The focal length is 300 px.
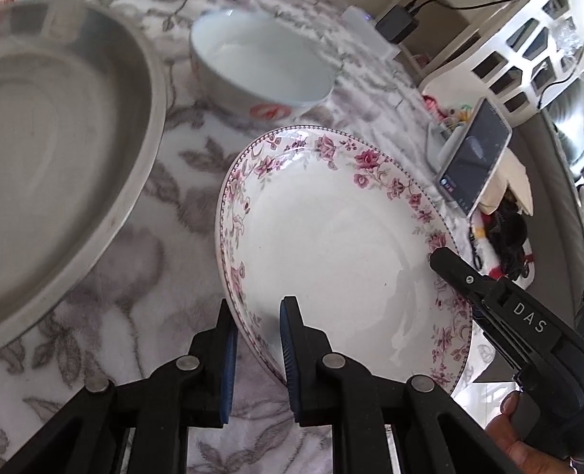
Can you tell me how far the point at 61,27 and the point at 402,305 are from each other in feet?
0.98

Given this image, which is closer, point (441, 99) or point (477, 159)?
point (477, 159)

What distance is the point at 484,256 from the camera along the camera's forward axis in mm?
374

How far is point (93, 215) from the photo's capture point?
0.358ft

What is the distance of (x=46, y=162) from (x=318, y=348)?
0.16 meters

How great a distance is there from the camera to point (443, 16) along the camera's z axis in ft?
1.81

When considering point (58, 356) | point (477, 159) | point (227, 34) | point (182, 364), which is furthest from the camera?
point (477, 159)

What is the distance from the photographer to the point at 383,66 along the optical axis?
1.330 ft

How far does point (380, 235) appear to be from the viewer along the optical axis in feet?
0.66

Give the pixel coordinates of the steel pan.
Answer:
[3, 170]

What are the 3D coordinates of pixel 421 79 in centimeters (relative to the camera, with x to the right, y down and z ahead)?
(26.6, -30.6, 48.2)

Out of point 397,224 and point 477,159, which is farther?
point 477,159

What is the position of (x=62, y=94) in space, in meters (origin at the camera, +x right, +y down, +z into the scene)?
(-0.134, -0.087, 0.120)

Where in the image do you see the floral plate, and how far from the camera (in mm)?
[333,237], 180 mm

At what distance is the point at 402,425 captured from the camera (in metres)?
0.07

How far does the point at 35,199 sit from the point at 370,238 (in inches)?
8.06

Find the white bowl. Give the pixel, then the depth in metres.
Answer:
(262, 60), 0.221 metres

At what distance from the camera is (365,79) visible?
34.8 centimetres

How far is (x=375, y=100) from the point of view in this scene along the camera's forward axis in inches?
13.28

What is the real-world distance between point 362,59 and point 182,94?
303 millimetres
